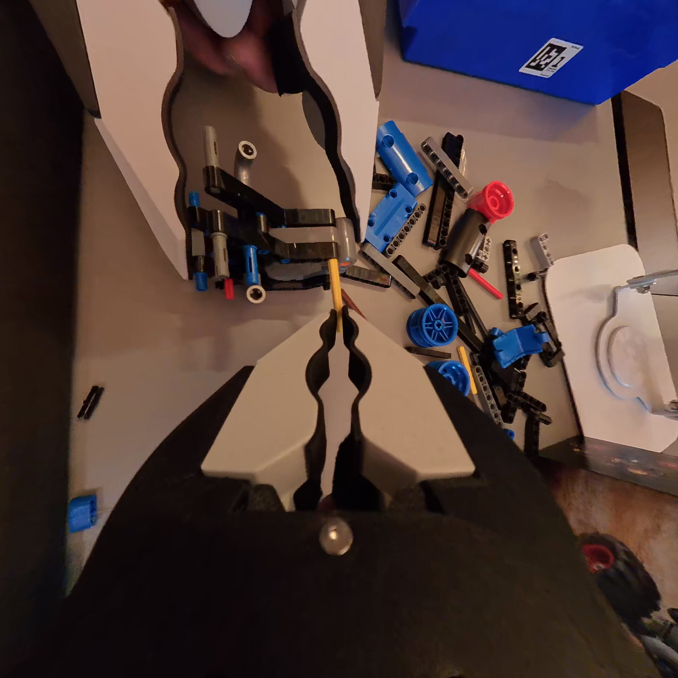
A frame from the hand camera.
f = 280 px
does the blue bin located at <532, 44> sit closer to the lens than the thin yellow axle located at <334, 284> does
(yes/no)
No.
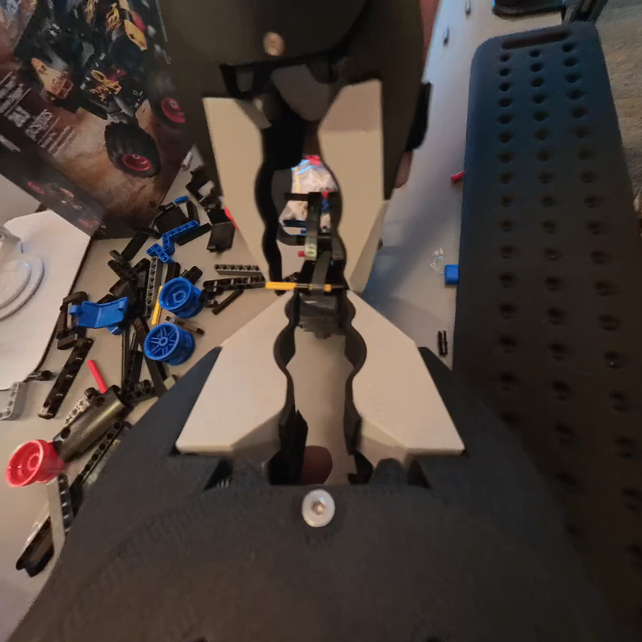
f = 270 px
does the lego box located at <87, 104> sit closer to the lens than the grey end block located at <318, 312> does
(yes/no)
No.
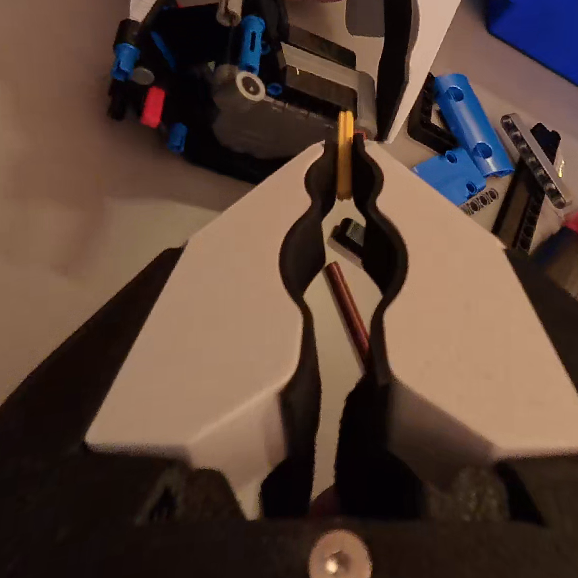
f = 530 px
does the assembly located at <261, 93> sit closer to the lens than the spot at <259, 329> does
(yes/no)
No.
